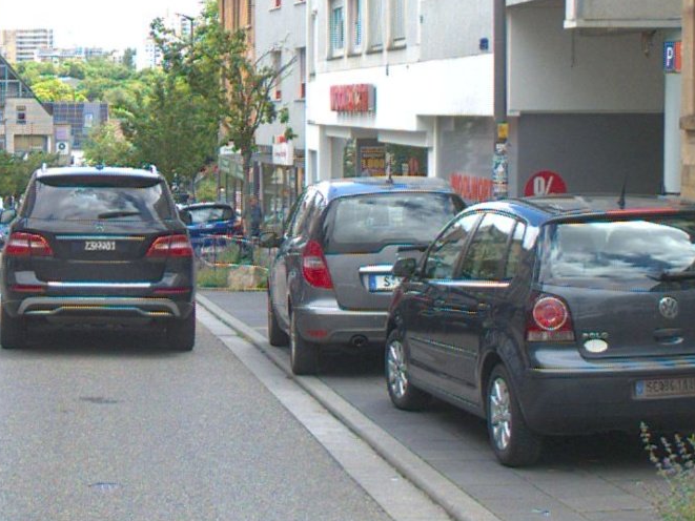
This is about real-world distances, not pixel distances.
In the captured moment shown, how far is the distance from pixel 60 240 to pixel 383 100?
21.1 meters

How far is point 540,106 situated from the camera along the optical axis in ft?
87.7

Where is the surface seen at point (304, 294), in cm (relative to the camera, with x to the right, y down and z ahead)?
(-36, 28, 1425)

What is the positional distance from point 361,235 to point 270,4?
4173cm

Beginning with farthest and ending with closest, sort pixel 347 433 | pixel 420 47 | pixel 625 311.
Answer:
pixel 420 47
pixel 347 433
pixel 625 311

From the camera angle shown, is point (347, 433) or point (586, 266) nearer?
point (586, 266)

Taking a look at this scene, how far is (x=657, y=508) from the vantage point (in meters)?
8.58

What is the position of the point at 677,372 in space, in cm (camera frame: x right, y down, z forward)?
(175, 57, 950)

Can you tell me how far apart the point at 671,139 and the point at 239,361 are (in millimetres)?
9510

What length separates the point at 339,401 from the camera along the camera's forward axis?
500 inches

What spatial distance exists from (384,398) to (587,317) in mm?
4009

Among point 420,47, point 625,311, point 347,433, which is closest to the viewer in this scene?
point 625,311

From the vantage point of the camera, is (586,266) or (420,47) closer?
(586,266)

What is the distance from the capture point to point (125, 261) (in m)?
15.6

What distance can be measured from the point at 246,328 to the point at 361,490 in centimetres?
1033

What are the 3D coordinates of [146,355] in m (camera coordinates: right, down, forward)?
(-1.89, 0.87, 16.02)

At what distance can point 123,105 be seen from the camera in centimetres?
4988

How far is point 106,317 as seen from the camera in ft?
50.5

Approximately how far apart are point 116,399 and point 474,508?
4710 mm

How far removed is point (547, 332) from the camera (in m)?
9.42

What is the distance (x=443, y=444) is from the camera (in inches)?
418

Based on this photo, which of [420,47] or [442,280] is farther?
[420,47]

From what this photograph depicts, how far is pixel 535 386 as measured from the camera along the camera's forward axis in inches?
375
